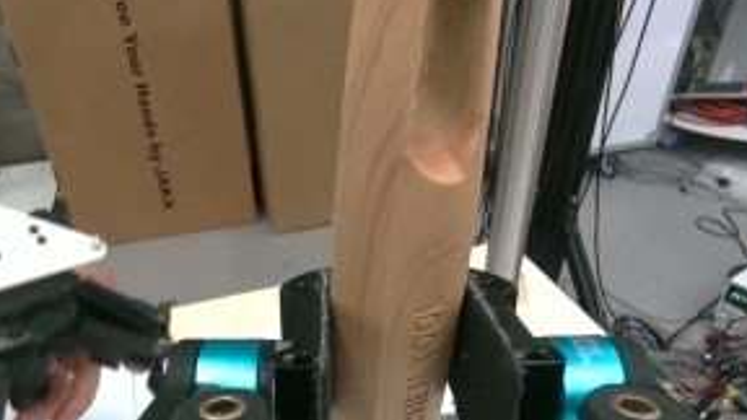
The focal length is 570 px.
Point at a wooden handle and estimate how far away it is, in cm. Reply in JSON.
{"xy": [385, 330], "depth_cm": 9.4}
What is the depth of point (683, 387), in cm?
133.4
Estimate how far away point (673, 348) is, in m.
1.454
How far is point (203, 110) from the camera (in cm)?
174.5
